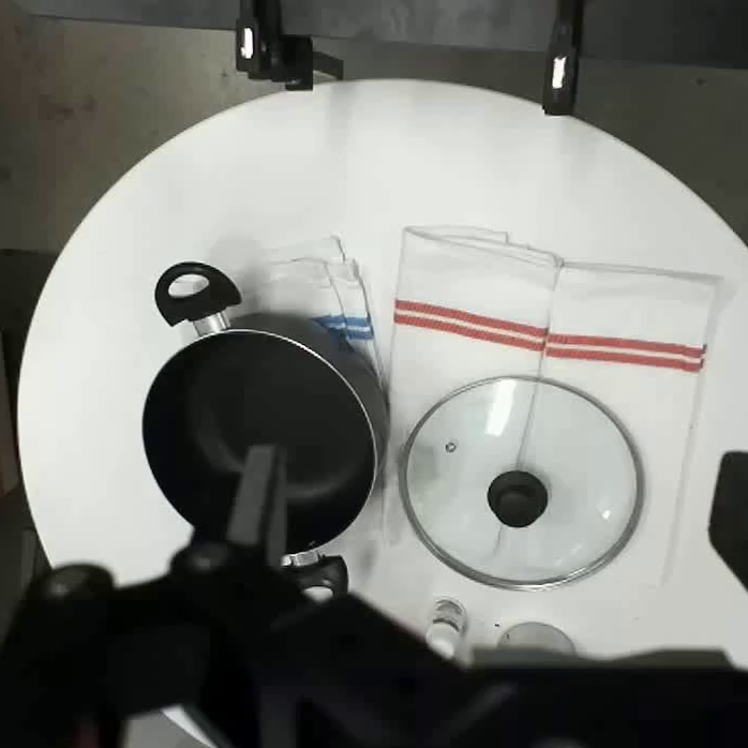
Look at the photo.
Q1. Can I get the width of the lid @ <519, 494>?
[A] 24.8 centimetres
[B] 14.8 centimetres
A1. A

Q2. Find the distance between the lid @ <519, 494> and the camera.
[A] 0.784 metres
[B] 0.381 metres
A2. A

